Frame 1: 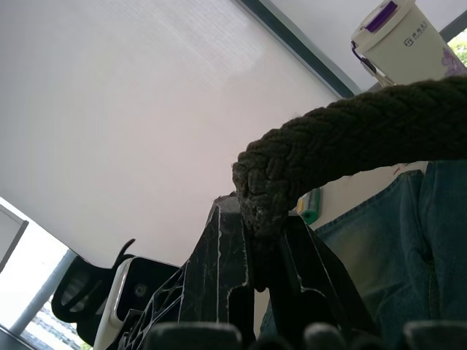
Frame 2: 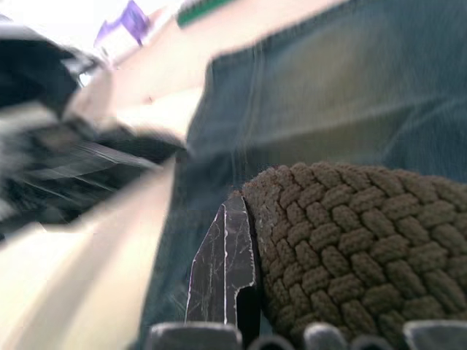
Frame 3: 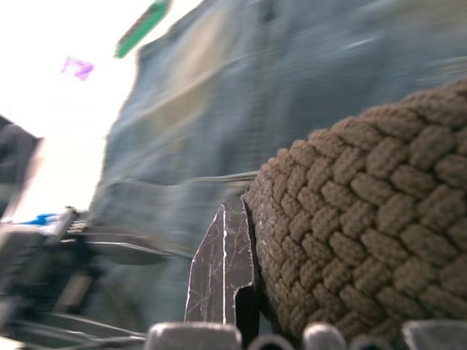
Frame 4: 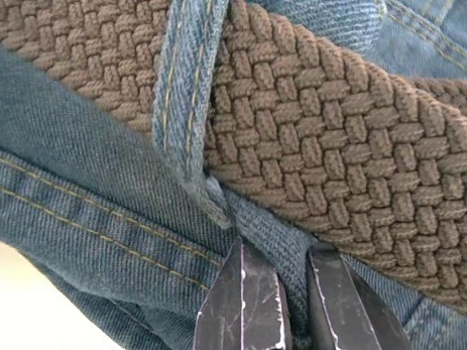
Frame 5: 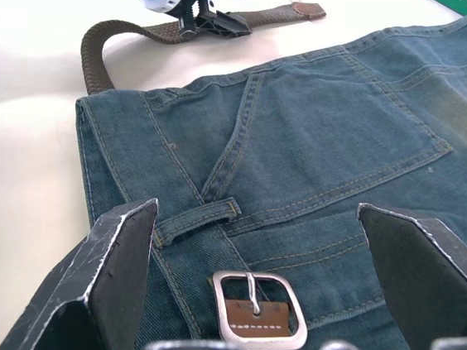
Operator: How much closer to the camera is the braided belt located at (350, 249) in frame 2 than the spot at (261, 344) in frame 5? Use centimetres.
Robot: 7.5 cm
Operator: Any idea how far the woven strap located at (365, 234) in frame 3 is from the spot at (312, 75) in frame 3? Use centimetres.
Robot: 12.0 cm
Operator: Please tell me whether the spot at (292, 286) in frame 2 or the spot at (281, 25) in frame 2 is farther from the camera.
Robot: The spot at (281, 25) in frame 2
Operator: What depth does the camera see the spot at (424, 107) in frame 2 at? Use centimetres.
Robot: 16.6 cm
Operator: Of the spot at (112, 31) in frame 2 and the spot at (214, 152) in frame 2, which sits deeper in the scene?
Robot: The spot at (112, 31) in frame 2
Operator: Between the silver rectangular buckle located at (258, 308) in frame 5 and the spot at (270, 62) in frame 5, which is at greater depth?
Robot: The spot at (270, 62) in frame 5
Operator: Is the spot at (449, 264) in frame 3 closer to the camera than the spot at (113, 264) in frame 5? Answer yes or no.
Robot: Yes
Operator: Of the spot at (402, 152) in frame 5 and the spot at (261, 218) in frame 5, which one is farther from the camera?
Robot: The spot at (402, 152) in frame 5
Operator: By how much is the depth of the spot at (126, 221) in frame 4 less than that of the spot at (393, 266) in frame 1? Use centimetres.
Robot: 18.8 cm
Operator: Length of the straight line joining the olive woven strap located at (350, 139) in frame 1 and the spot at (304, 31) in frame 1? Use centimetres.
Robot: 73.1 cm
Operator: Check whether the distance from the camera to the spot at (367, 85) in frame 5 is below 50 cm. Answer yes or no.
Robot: Yes
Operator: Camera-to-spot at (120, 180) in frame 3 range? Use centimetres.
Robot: 27.6 cm
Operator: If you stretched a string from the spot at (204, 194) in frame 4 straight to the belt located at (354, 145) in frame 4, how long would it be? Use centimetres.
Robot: 3.1 cm
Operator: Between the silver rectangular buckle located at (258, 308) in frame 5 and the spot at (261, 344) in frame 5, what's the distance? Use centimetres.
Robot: 1.9 cm
